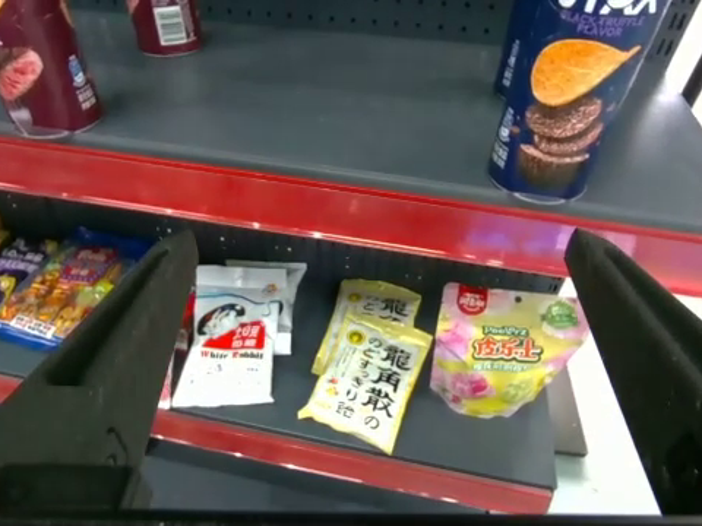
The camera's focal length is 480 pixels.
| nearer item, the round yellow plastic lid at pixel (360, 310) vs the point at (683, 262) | No round yellow plastic lid visible. |
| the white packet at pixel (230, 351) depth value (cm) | 68.9 |
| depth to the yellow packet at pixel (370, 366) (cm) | 69.8 |
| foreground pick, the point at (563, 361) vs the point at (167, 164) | point at (167, 164) |
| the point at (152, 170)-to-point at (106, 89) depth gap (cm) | 7.8 |
